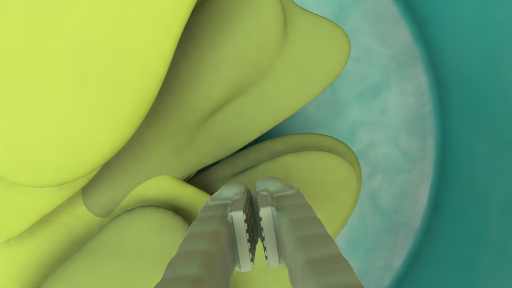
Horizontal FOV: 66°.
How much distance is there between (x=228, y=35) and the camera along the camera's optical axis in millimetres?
232

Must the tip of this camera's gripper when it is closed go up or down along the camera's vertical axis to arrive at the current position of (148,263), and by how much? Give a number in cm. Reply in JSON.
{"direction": "down", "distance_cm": 3.2}

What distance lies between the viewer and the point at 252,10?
23.2cm

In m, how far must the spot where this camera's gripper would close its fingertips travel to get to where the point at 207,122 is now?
0.068

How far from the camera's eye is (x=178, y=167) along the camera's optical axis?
0.847 feet

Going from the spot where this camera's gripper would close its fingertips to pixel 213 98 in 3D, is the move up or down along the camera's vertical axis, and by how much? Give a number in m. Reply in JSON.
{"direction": "up", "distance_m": 0.070}

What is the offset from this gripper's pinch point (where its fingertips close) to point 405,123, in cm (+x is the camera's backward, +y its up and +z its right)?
(-13.9, 6.1, 14.0)

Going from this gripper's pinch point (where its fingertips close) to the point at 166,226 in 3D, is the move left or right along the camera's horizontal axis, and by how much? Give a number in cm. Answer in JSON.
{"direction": "left", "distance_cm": 5.6}

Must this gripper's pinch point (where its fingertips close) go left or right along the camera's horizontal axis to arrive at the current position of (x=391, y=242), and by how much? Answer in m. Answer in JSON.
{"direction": "right", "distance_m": 0.134}

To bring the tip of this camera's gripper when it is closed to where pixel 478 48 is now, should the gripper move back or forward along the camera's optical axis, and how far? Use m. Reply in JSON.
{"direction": "forward", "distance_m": 0.044}

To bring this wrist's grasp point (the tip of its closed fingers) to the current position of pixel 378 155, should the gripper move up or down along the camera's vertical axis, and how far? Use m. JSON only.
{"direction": "up", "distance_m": 0.031}

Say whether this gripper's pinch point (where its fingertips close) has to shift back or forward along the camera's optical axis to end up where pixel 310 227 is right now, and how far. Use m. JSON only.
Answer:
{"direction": "back", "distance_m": 0.066}

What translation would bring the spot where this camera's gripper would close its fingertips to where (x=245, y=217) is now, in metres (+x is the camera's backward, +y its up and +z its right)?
(0.037, 0.006, -0.005)

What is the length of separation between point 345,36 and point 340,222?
5.01 inches

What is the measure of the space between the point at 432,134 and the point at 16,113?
33.2 cm

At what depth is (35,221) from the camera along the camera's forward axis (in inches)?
9.87

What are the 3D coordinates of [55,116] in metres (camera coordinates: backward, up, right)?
(-0.201, 0.014, -0.103)

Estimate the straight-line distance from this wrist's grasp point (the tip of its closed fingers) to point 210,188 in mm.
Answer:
58

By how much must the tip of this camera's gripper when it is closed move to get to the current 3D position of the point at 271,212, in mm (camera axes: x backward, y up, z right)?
(37, 8, 8)

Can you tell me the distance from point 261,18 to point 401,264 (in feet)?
0.930
